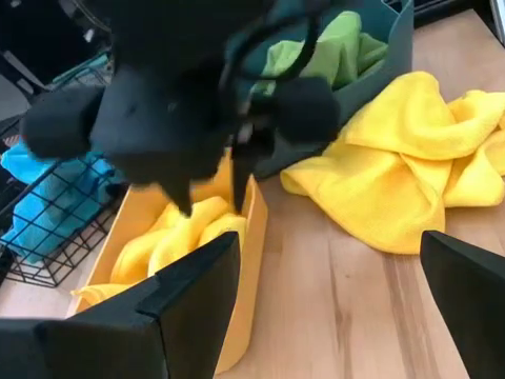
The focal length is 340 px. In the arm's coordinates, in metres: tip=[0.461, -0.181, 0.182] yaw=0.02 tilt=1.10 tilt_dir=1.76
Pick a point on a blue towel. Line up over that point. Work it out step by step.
Blue towel: at (61, 204)
Spot straight below the gripper: below the image
Error right in the image ≈ -0.353 m
Error up in the image ≈ 0.203 m
Image right, in the arm's axes = (cos(yaw), sin(yaw)) = (cos(0.02), sin(0.02)) = (1.000, 0.020)
Image up, in the arm's axes = (-sin(yaw), cos(yaw)) = (-0.020, 1.000)
Move = error right × image right + error up × image up = -0.353 × (1.000, 0.020) + 0.203 × (-0.020, 1.000) = (-0.357, 0.196) m
Target = tip + move = (0.461, -0.181) + (-0.357, 0.196) = (0.104, 0.015) m
Distance to move = √((-0.357)² + 0.196²) = 0.407 m
Lined up before moving (within 0.02 m)? 0.407 ≥ 0.02, so no
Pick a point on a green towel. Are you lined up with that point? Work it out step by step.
Green towel: at (349, 54)
Spot straight below the gripper: below the image
Error right in the image ≈ 0.017 m
Error up in the image ≈ 0.279 m
Image right, in the arm's axes = (cos(yaw), sin(yaw)) = (cos(0.02), sin(0.02)) = (1.000, 0.020)
Image up, in the arm's axes = (-sin(yaw), cos(yaw)) = (-0.020, 1.000)
Move = error right × image right + error up × image up = 0.017 × (1.000, 0.020) + 0.279 × (-0.020, 1.000) = (0.011, 0.279) m
Target = tip + move = (0.461, -0.181) + (0.011, 0.279) = (0.472, 0.098) m
Distance to move = √(0.011² + 0.279²) = 0.279 m
Lined up (within 0.02 m)? 0.279 ≥ 0.02, so no
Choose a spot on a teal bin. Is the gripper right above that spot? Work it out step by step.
Teal bin: at (349, 95)
Spot straight below the gripper: below the image
Error right in the image ≈ 0.007 m
Error up in the image ≈ 0.241 m
Image right, in the arm's axes = (cos(yaw), sin(yaw)) = (cos(0.02), sin(0.02)) = (1.000, 0.020)
Image up, in the arm's axes = (-sin(yaw), cos(yaw)) = (-0.020, 1.000)
Move = error right × image right + error up × image up = 0.007 × (1.000, 0.020) + 0.241 × (-0.020, 1.000) = (0.002, 0.241) m
Target = tip + move = (0.461, -0.181) + (0.002, 0.241) = (0.463, 0.060) m
Distance to move = √(0.002² + 0.241²) = 0.241 m
Lined up (within 0.02 m)? 0.241 ≥ 0.02, so no
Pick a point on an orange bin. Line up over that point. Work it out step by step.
Orange bin: at (145, 201)
Spot straight below the gripper: below the image
Error right in the image ≈ -0.238 m
Error up in the image ≈ 0.190 m
Image right, in the arm's axes = (cos(yaw), sin(yaw)) = (cos(0.02), sin(0.02)) = (1.000, 0.020)
Image up, in the arm's axes = (-sin(yaw), cos(yaw)) = (-0.020, 1.000)
Move = error right × image right + error up × image up = -0.238 × (1.000, 0.020) + 0.190 × (-0.020, 1.000) = (-0.242, 0.185) m
Target = tip + move = (0.461, -0.181) + (-0.242, 0.185) = (0.219, 0.004) m
Distance to move = √((-0.242)² + 0.185²) = 0.305 m
Lined up before moving (within 0.02 m)? 0.305 ≥ 0.02, so no
